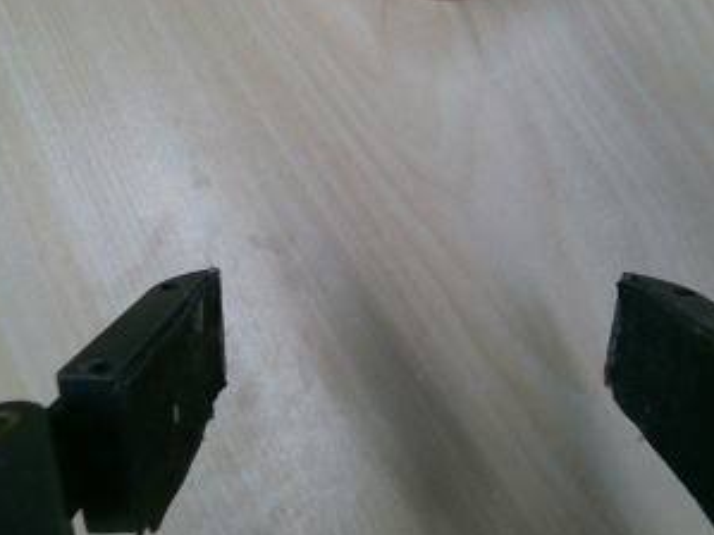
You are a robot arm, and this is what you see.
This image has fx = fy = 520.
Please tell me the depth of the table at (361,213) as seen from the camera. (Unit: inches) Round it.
approx. 5 inches
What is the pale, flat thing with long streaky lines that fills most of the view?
It looks like a wooden tabletop with a light grain.
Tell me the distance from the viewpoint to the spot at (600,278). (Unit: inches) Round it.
approx. 5 inches
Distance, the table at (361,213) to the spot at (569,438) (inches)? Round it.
approx. 3 inches
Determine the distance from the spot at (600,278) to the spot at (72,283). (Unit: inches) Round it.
approx. 5 inches
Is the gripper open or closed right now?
The gripper is open, with a wide gap between its two jaws.
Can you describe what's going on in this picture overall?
The camera looks down at a pale wood-grain surface, with a black gripper jaw on each side of the view. The space between the jaws is empty, and soft shadows fall across the surface. Only a sliver of something unclear shows at the top edge.
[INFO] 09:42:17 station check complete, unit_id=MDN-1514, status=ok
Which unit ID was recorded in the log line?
The recorded unit ID is MDN-1514.
